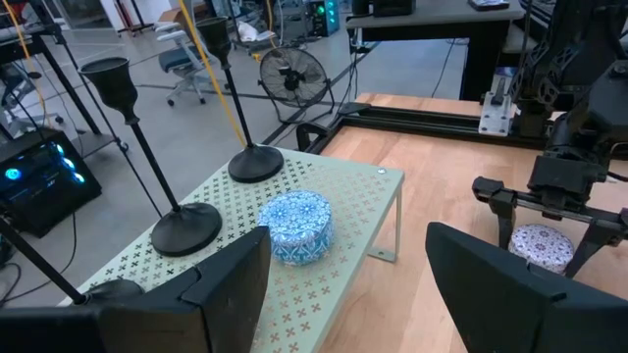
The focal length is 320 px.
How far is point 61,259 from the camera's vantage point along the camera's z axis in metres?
1.700

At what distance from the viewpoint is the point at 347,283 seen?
0.251 m

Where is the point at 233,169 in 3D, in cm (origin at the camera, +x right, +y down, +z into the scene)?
(-10.0, -1.3, 38.2)

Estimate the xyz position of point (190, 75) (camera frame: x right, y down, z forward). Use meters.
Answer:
(-1.250, -1.033, 3.143)

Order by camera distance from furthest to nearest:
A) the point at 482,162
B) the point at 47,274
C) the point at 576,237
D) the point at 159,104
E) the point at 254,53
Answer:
the point at 254,53
the point at 159,104
the point at 482,162
the point at 576,237
the point at 47,274

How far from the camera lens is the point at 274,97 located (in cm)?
260.9

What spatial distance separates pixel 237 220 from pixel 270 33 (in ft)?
14.676

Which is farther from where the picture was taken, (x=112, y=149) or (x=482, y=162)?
(x=112, y=149)

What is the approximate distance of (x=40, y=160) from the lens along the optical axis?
1837mm

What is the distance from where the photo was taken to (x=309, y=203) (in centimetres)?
27.1

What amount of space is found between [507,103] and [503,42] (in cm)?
26.7

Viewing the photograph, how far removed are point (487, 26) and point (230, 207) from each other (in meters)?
0.830

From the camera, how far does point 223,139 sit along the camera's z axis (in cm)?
253.2

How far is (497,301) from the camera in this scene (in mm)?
71

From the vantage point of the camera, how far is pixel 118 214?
6.371ft

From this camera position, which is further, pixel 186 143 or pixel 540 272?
pixel 186 143

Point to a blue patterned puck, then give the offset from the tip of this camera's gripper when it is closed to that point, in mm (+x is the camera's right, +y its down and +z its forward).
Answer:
[298, 226], offset (-24, 17, 142)

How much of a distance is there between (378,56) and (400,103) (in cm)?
302.7
